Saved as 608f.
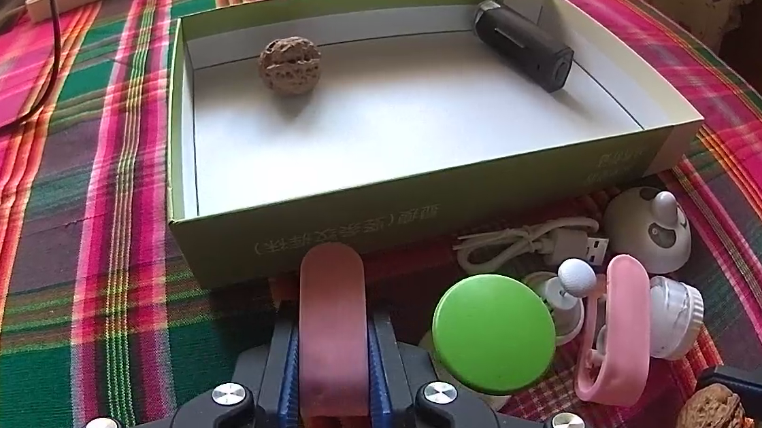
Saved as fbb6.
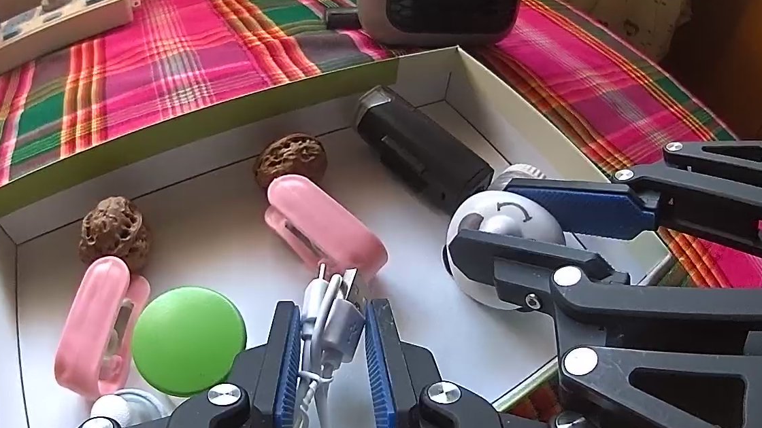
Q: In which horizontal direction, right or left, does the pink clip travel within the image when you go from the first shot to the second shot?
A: Left
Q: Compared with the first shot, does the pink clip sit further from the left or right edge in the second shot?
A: Right
